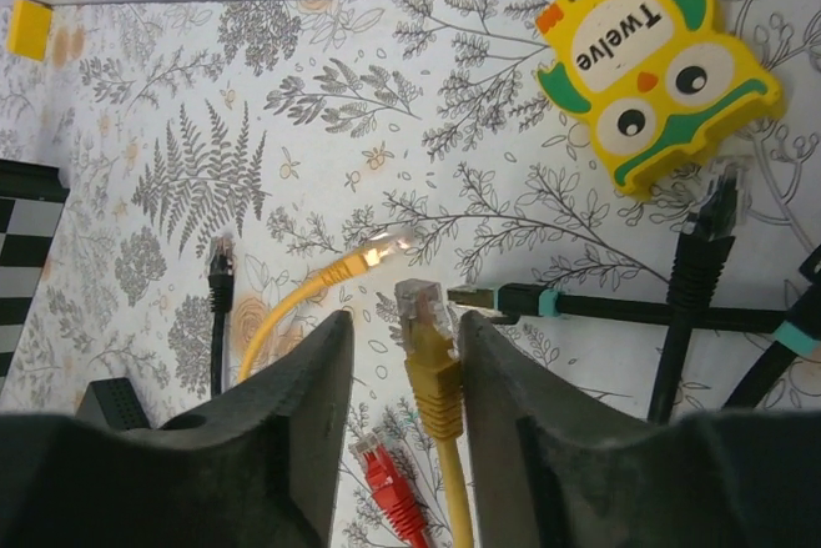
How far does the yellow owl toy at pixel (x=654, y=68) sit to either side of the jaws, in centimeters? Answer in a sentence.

The horizontal offset in the image from the tool tip to the yellow owl toy at pixel (x=654, y=68) is 7.2 cm right.

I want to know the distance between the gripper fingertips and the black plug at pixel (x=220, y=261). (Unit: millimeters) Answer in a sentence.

Measured at the fingertips, my distance to the black plug at pixel (x=220, y=261) is 190 mm.

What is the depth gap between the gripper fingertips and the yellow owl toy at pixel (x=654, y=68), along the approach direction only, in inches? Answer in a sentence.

The axial distance from the jaws to the yellow owl toy at pixel (x=654, y=68) is 2.3 in.

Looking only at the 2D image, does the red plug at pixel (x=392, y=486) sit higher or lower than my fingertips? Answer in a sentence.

The red plug at pixel (x=392, y=486) is lower in the 2D image.

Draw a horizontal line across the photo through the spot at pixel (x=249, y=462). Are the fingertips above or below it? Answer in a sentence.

The fingertips appear above the spot at pixel (x=249, y=462) in the photo.

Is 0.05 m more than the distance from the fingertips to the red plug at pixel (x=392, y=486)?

nope

